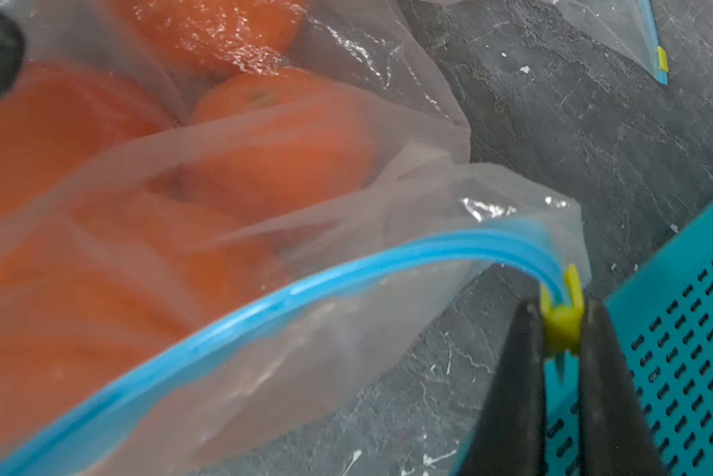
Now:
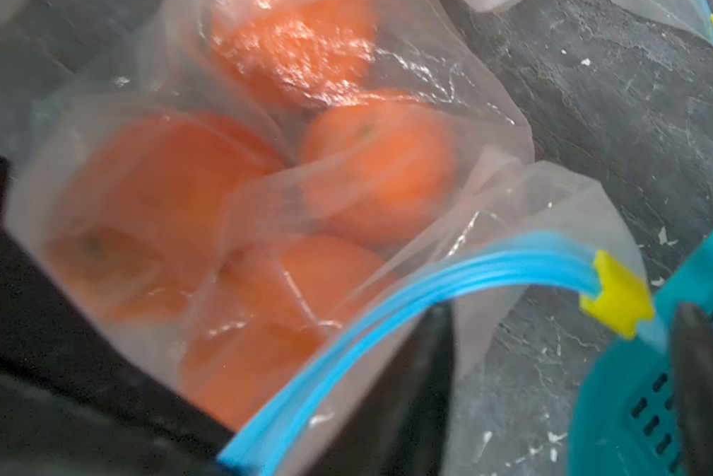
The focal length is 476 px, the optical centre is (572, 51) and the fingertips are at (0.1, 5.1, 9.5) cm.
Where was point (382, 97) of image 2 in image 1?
[306, 71]
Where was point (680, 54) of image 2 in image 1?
[619, 77]
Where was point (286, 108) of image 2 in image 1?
[189, 68]
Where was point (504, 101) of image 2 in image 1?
[445, 96]
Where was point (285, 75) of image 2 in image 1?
[193, 30]
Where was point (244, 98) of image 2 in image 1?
[137, 49]
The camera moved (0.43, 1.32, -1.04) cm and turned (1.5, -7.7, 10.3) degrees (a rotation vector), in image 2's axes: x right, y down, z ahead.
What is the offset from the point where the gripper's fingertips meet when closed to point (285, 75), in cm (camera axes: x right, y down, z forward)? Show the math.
Same point in image 1: (193, 30)
Lens distortion: small, but non-square pixels can throw off triangulation
Depth by eye ≈ 22.9 cm
Right of the camera = (x - centre x) × depth / focal length = (285 - 572) × 22.9 / 476 = -13.8 cm
Down from the camera = (y - centre y) × depth / focal length = (75 - 51) × 22.9 / 476 = 1.2 cm
Offset = (right, down, depth) - fingertips = (-13.8, 1.2, 22.9) - (0.1, 5.1, 9.5) = (-13.9, -3.9, 13.4) cm
Between the fingers? no
